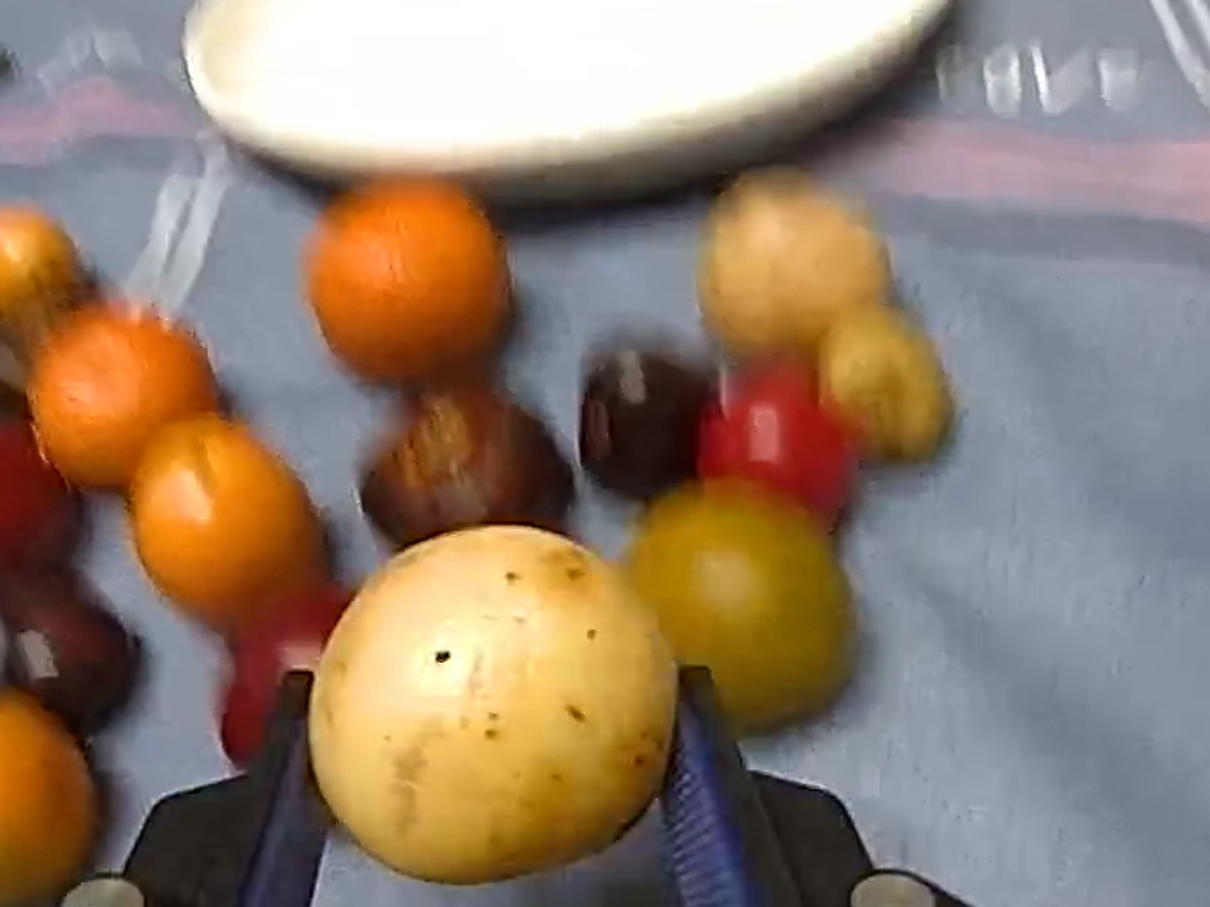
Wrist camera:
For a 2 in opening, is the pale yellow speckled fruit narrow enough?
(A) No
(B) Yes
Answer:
(B) Yes
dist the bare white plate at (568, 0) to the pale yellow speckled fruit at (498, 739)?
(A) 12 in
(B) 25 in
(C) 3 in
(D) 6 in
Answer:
(A) 12 in
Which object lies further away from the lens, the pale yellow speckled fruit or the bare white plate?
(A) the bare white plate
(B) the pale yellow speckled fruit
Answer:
(A) the bare white plate
